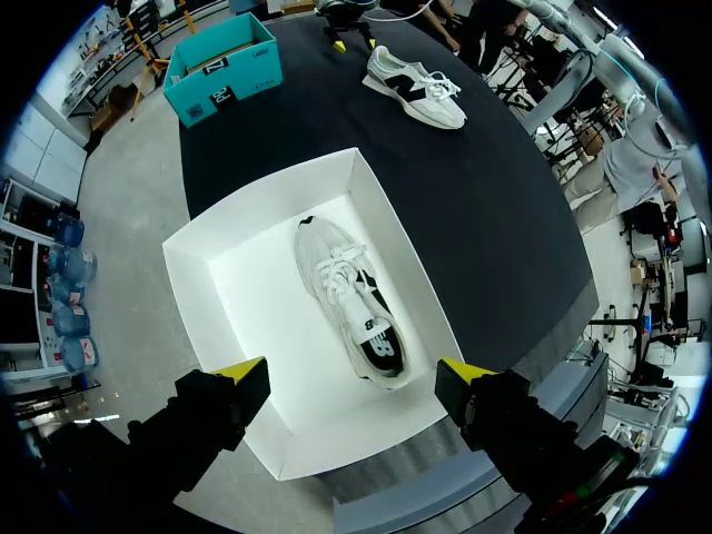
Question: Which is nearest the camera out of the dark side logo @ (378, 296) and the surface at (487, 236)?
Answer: the dark side logo @ (378, 296)

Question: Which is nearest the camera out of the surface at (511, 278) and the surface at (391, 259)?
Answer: the surface at (391, 259)

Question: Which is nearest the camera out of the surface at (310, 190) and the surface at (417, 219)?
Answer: the surface at (310, 190)

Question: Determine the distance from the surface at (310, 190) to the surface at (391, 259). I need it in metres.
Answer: 0.17 metres

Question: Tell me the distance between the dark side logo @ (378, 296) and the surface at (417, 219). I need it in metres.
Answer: 0.19 metres

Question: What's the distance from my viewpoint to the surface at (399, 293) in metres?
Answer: 0.40 metres

